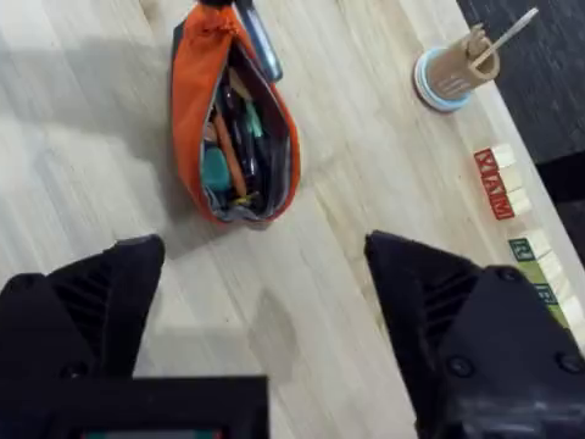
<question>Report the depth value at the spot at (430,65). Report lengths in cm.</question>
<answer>The range from the camera to the spot at (430,65) is 54.8 cm.</answer>
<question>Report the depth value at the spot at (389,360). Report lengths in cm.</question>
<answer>The range from the camera to the spot at (389,360) is 50.6 cm.</answer>
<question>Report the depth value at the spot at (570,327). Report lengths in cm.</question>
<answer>The range from the camera to the spot at (570,327) is 56.6 cm.</answer>
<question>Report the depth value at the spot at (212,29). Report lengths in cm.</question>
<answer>The range from the camera to the spot at (212,29) is 38.9 cm.</answer>
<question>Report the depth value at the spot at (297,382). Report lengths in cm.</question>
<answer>The range from the camera to the spot at (297,382) is 46.5 cm.</answer>
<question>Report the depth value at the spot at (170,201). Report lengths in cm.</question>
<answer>The range from the camera to the spot at (170,201) is 44.2 cm.</answer>
